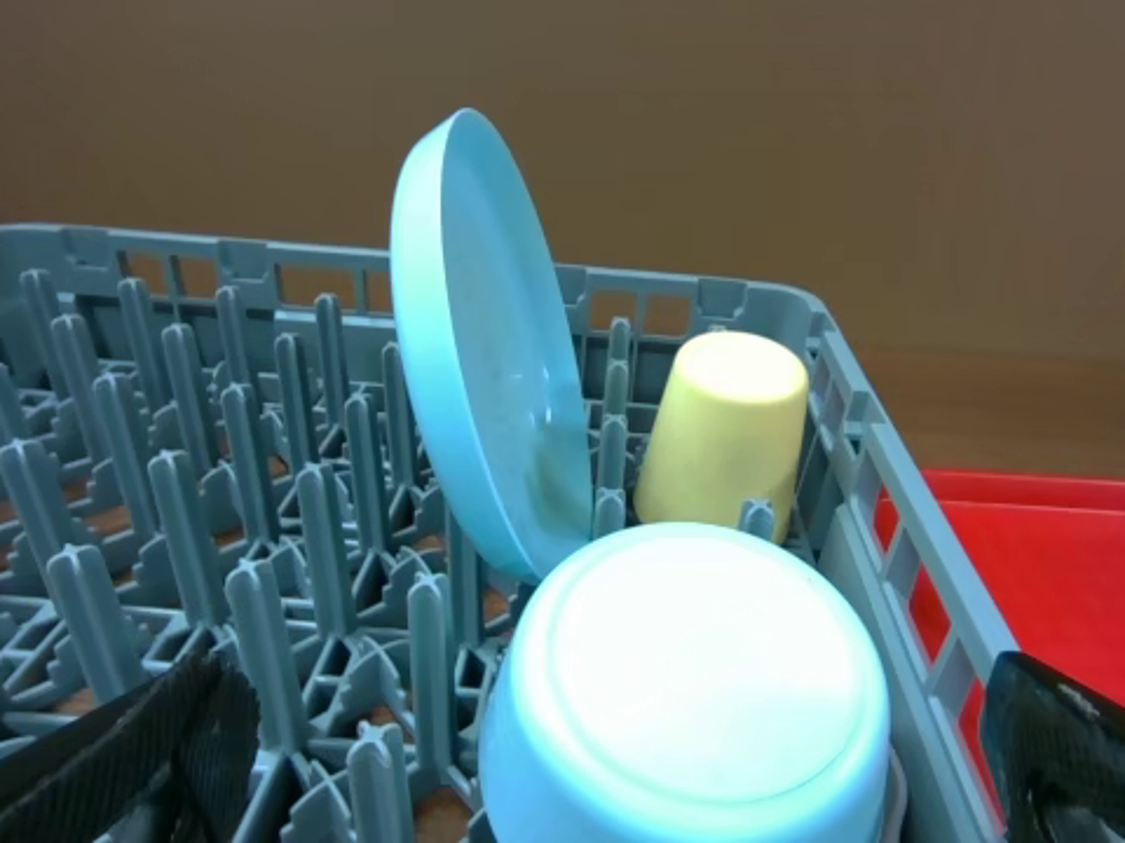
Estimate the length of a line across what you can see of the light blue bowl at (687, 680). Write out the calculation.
Physical size: about 9.9 cm
Edge pixels: (498, 682), (884, 682)
Apparent size = 884 - 498 = 386 px
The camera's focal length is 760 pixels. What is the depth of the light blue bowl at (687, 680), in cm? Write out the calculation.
Distance = focal length * physical size / apparent size = 760 * 9.9 / 386 = 19.5 cm
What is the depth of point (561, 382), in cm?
38.7
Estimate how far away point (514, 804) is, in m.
0.186
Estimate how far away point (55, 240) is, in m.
0.452
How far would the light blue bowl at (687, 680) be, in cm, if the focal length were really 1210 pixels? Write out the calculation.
Distance = focal length * physical size / apparent size = 1210 * 9.9 / 386 = 31.0 cm
